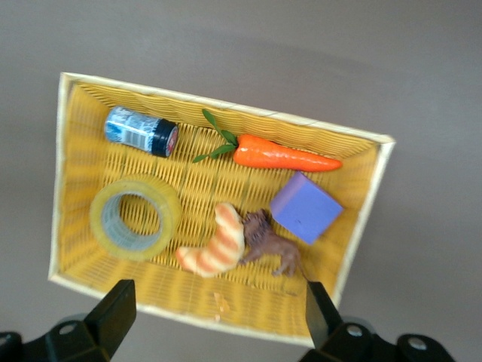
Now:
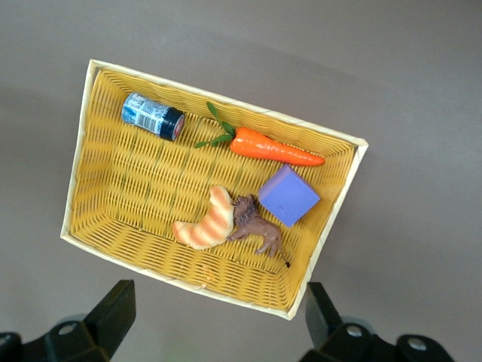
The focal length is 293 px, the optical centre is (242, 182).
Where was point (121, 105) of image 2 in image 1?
[104, 122]
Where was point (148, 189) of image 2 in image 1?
[145, 214]
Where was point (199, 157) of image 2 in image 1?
[198, 172]
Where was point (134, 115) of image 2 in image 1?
[119, 132]
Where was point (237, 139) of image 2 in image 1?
[241, 148]
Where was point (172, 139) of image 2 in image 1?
[166, 155]
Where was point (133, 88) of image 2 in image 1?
[116, 101]
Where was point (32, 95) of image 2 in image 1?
[2, 120]
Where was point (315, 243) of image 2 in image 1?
[340, 259]
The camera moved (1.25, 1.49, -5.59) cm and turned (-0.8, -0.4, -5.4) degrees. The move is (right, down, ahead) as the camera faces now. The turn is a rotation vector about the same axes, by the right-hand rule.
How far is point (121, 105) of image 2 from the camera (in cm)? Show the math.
In image 1: (104, 122)
Lens distortion: small
With the camera's turn undone = (104, 122) rotated by (0.8, 0.4, 5.4) degrees = (112, 105)
Shift in x = 112 − 121 = -9 px, too small to triangulate
Depth by eye ≈ 44.8 cm
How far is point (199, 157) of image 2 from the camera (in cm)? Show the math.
In image 1: (198, 172)
Lens distortion: small
With the camera's turn undone = (198, 172) rotated by (0.8, 0.4, 5.4) degrees = (201, 164)
Shift in y = 164 − 157 = 7 px, too small to triangulate
Depth by eye ≈ 46.8 cm
